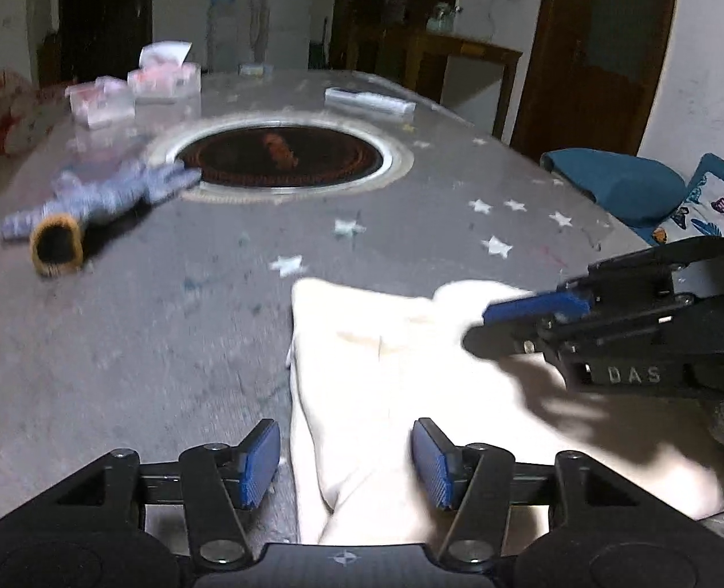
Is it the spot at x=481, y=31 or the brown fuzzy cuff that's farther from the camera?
spot at x=481, y=31
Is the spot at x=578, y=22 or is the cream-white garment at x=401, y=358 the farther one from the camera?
spot at x=578, y=22
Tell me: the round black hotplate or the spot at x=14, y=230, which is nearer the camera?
spot at x=14, y=230
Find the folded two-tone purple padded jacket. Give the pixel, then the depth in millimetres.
can't see any folded two-tone purple padded jacket
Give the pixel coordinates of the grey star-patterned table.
x=144, y=324
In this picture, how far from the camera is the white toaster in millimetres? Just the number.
white toaster not found
